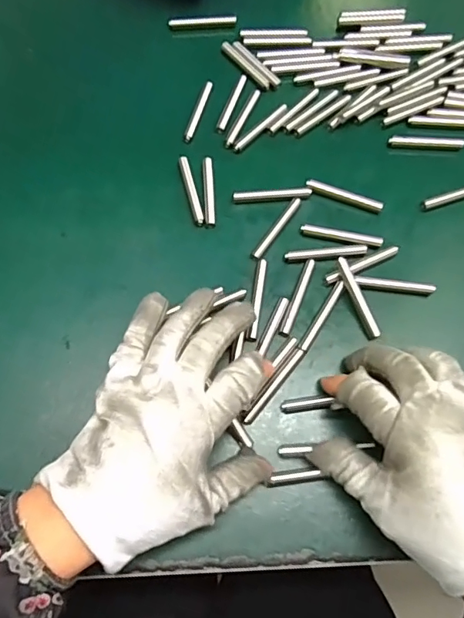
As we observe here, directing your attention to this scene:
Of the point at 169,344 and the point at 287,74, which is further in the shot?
the point at 287,74

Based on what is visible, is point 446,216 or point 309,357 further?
point 446,216

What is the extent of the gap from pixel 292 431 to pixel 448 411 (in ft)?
0.305

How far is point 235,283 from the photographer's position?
33.0cm

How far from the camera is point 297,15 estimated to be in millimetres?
669

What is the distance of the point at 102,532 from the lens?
0.748 ft

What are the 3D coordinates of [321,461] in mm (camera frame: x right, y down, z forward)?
(52, 88, 275)

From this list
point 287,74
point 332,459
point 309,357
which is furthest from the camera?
point 287,74

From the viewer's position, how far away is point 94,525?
0.748 feet

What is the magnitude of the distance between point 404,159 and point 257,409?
23.0 centimetres

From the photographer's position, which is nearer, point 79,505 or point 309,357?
point 79,505

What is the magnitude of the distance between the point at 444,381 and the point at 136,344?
0.177 meters

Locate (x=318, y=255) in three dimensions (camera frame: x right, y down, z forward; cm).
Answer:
(6.0, -3.7, 33.1)

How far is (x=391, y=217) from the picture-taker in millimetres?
354

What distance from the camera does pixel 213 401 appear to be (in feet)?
0.841

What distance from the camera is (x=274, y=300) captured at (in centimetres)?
32.7

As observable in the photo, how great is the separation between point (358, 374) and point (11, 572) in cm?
19.9

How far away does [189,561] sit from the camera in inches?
10.63

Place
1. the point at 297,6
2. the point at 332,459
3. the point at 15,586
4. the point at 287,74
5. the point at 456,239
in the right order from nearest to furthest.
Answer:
the point at 15,586, the point at 332,459, the point at 456,239, the point at 287,74, the point at 297,6

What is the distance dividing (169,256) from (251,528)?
0.186 meters

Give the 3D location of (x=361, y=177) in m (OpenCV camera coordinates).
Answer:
(0.101, -0.102, 0.370)

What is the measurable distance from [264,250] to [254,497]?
16.4 centimetres

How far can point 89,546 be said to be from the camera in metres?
0.225
